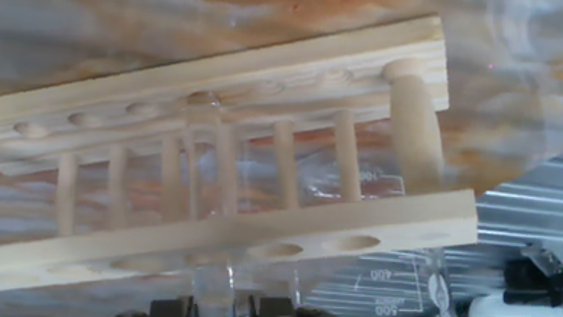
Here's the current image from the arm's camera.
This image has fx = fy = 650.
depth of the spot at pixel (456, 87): 32 cm.
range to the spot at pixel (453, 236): 24 cm.
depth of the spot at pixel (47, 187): 41 cm.
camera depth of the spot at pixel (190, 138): 28 cm.
